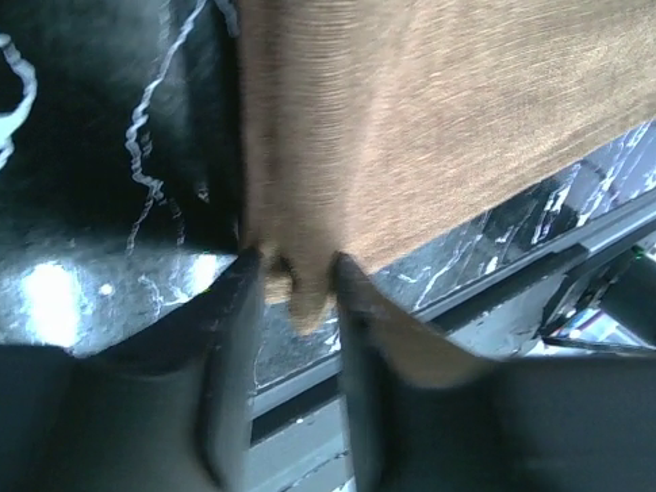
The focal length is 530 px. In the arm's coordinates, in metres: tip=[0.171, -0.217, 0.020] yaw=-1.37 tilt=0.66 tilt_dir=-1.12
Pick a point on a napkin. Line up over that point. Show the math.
Napkin: pixel (478, 41)
Going straight down, the gripper lands at: (296, 262)
Gap right in the picture ≈ 0.064 m
Gap up in the picture ≈ 0.049 m
Picture right, in the arm's axes = (cos(yaw), sin(yaw)) = (cos(-1.37), sin(-1.37)) = (0.199, -0.980)
Picture up, in the arm's axes = (-sin(yaw), cos(yaw)) = (0.980, 0.199)
Move = gap right × picture right + gap up × picture up = 0.064 × (0.199, -0.980) + 0.049 × (0.980, 0.199) = (0.061, -0.053) m
New position = tip + move = (0.171, -0.217) + (0.061, -0.053) = (0.232, -0.270) m
Distance to move = √(0.061² + (-0.053)²) = 0.081 m
Lined up already (within 0.02 m)? 0.081 ≥ 0.02, so no
